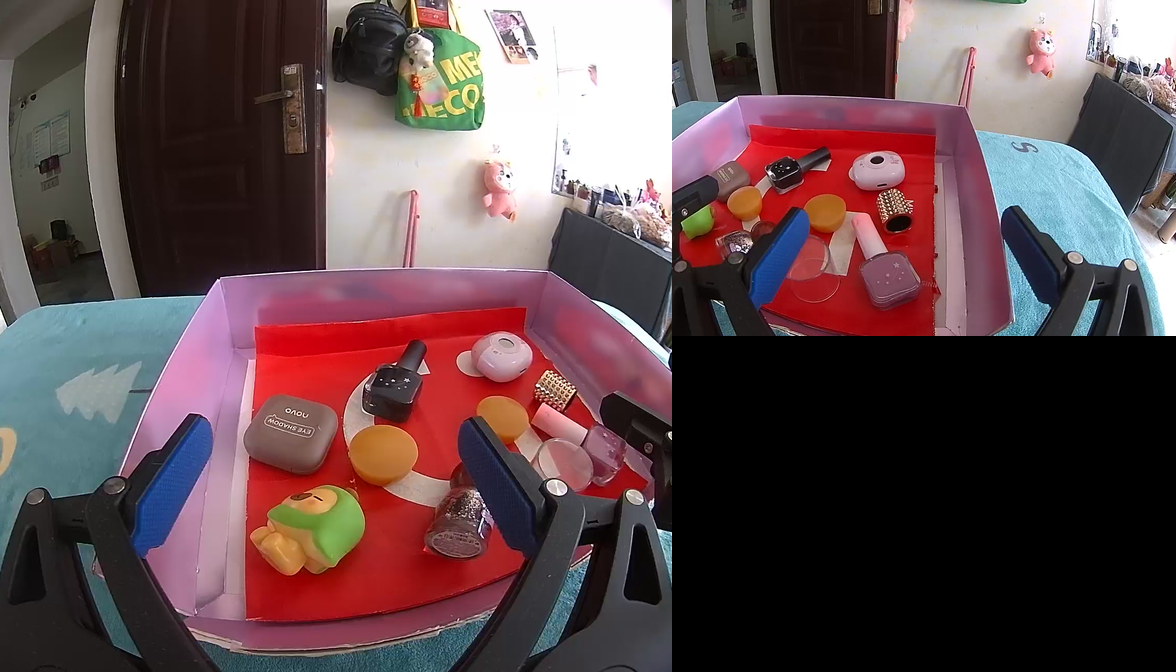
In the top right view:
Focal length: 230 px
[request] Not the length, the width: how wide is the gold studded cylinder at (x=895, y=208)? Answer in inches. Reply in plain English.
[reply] A gripper closing on the gold studded cylinder at (x=895, y=208) needs an opening of about 1.1 in.
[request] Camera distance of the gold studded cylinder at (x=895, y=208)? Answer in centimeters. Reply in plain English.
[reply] The camera sees the gold studded cylinder at (x=895, y=208) at a depth of 17.3 cm.
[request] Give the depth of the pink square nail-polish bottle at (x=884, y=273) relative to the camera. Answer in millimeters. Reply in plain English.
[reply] The pink square nail-polish bottle at (x=884, y=273) sits 130 mm from the camera.
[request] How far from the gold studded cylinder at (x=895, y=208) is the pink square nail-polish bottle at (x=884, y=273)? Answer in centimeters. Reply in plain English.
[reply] distance from the pink square nail-polish bottle at (x=884, y=273) to the gold studded cylinder at (x=895, y=208) is roughly 5.4 cm
